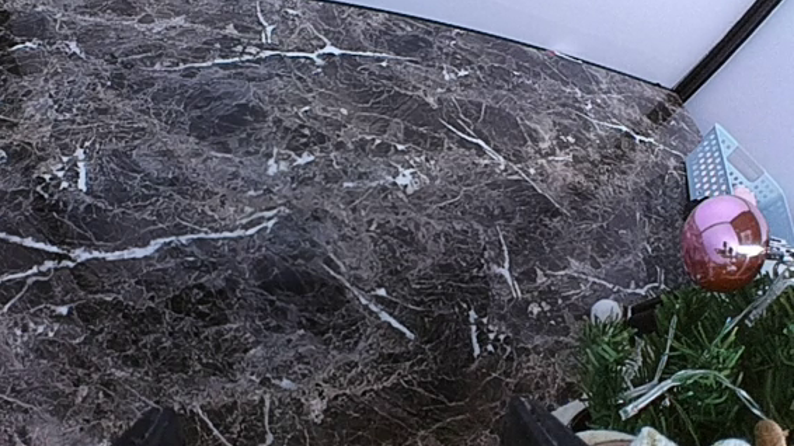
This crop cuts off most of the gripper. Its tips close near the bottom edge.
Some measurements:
Prompt: left shift needed to align gripper with the pink bauble? Reply YES or NO.
Response: NO

Prompt: What's the z-distance of the pink bauble from the camera? Use a full sentence.
Response: The camera's distance to the pink bauble comes out to 0.167 metres.

